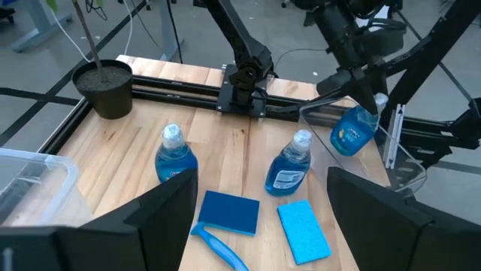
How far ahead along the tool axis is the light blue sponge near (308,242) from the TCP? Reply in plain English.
Moving straight along its axis, the tool tip reaches the level of the light blue sponge near (308,242) after 23.9 cm.
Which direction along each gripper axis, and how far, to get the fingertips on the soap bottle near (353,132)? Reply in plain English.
The TCP reaches the soap bottle near (353,132) after a tool-frame translation of 21.6 cm right, 10.3 cm down and 37.5 cm forward.
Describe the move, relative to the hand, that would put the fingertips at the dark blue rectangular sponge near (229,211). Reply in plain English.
Getting the fingertips onto the dark blue rectangular sponge near (229,211) requires moving 3.5 cm left, 22.3 cm down and 27.5 cm forward.
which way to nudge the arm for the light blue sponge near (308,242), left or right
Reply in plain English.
The lateral correction needed for the light blue sponge near (308,242) is to the right.
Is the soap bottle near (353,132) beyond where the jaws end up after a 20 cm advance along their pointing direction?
Yes
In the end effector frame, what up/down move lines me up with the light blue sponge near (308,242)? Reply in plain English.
The gripper's vertical error to the light blue sponge near (308,242), expressed in its own frame, is 25.9 cm down.
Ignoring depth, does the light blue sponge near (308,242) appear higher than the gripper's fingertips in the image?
No.
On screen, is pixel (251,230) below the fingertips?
Yes.
